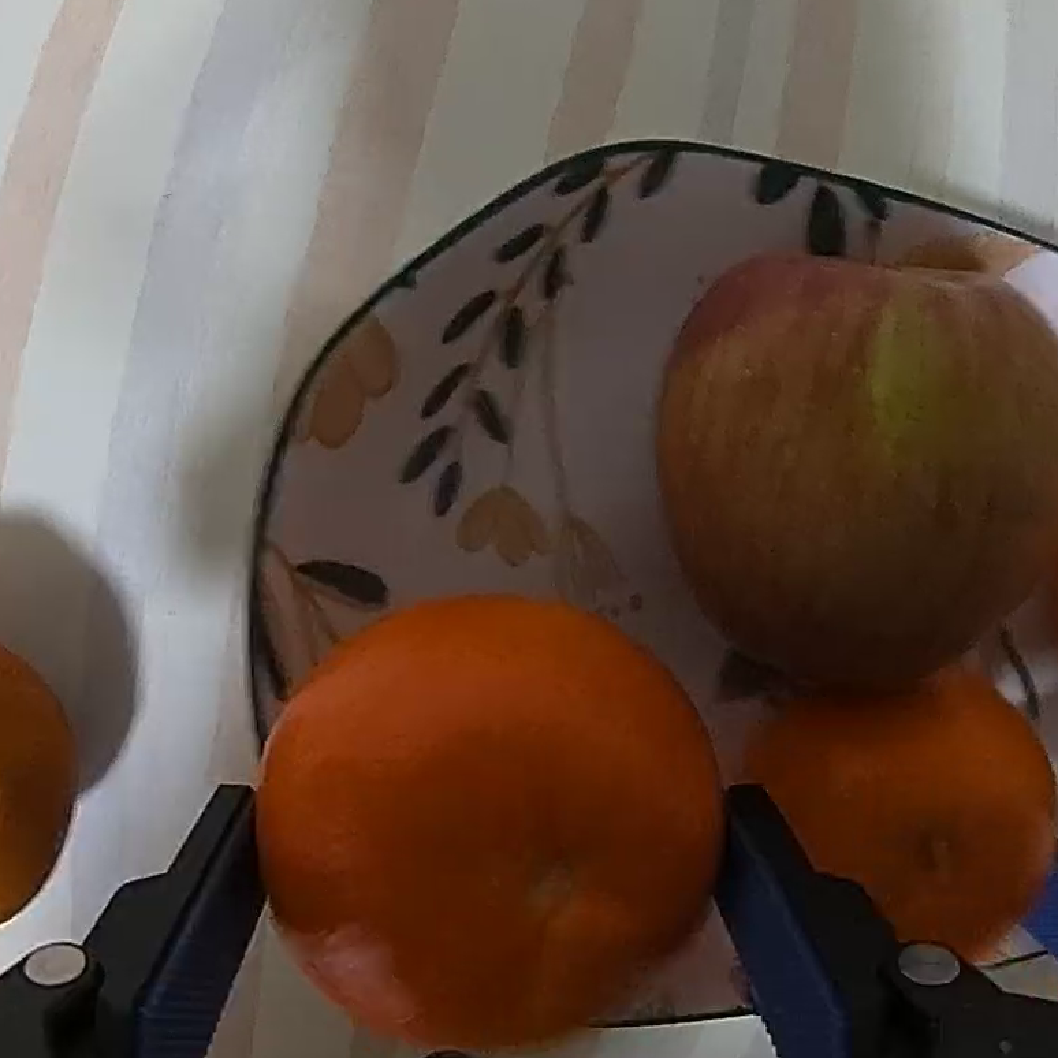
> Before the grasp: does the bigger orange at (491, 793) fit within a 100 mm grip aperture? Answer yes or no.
yes
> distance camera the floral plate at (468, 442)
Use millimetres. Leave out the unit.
137
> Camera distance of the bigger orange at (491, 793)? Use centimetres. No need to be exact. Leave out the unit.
9
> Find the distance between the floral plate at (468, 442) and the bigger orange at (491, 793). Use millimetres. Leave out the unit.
67
